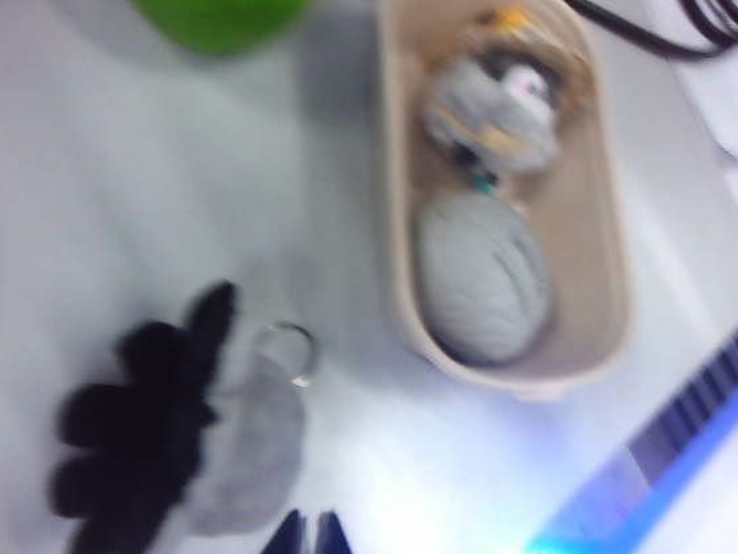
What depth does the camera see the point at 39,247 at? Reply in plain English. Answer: It's 216 millimetres away.
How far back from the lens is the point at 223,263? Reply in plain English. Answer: Roughly 241 millimetres.
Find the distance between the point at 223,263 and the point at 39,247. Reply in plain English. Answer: I'd say 64 millimetres.
